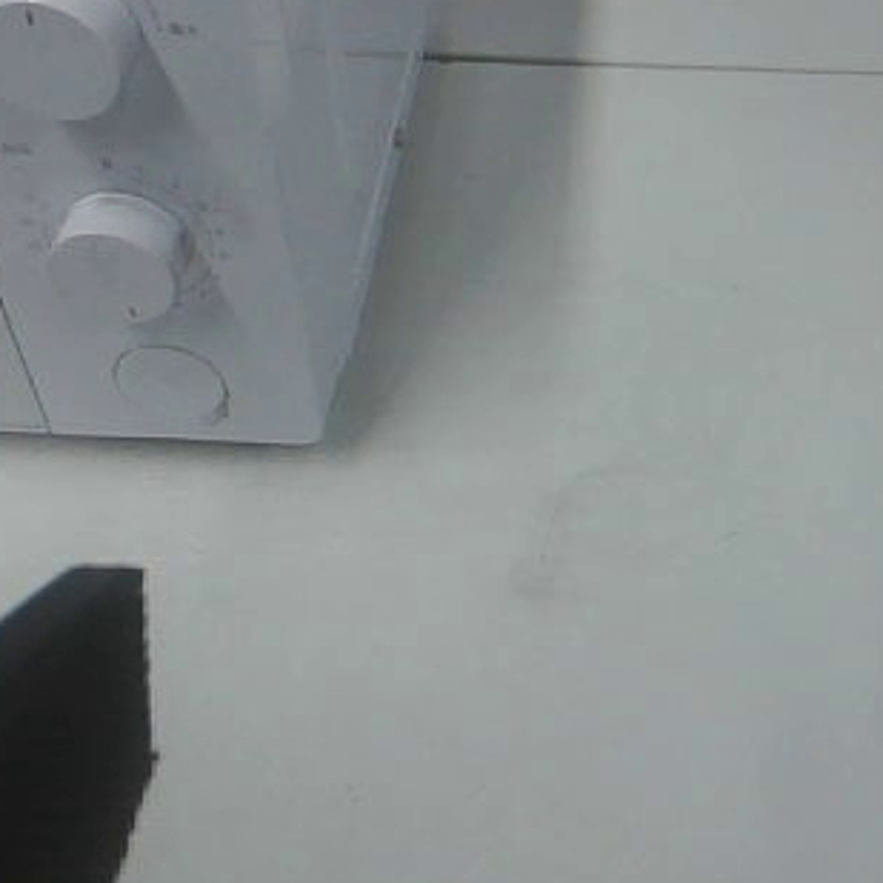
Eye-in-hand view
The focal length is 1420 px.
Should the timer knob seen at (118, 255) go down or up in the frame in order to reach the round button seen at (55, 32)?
Up
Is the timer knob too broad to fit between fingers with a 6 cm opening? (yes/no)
No
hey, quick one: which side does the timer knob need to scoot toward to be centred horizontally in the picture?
Right
